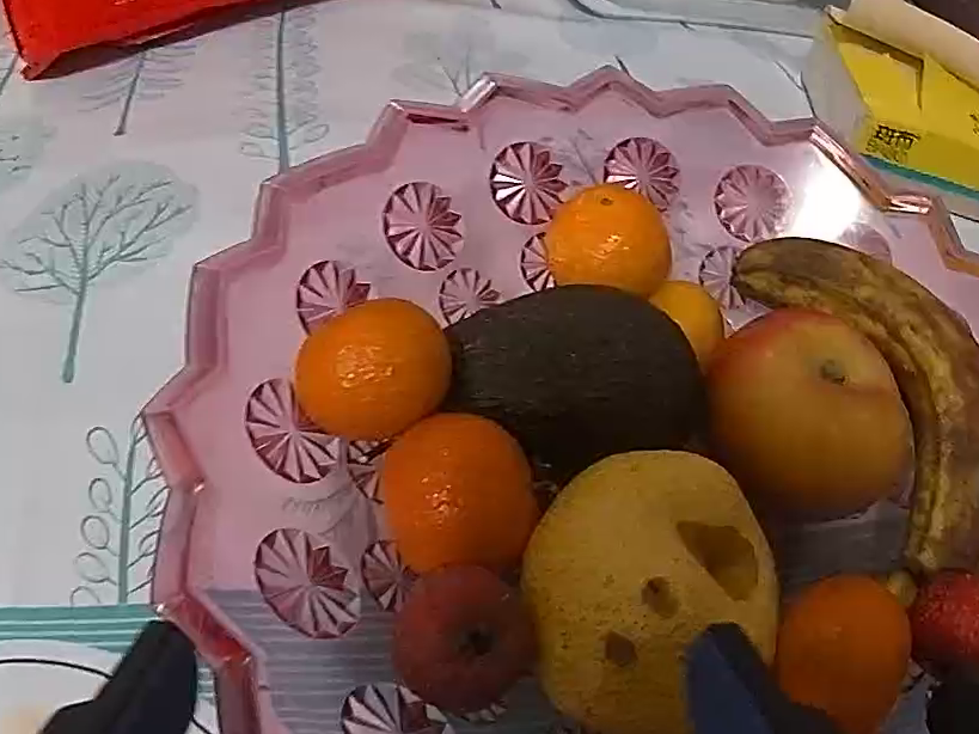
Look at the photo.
Operator: If the picture were rotated 90 degrees to the left, would the small dark red fruit at (464, 642) sit above or below the yellow pear at (648, 585)?
Robot: below
Operator: To crop the yellow pear at (648, 585) out of the photo while keeping the avocado at (574, 372), which edge should you trim from: top or bottom?
Robot: bottom
Operator: If the photo were a map with north at the top, would the small dark red fruit at (464, 642) be south of the avocado at (574, 372)?
Robot: yes
Operator: Between the yellow pear at (648, 585) and the small dark red fruit at (464, 642), which has the larger pixel column number, counting from the image's left edge: the yellow pear at (648, 585) or the small dark red fruit at (464, 642)?
Robot: the yellow pear
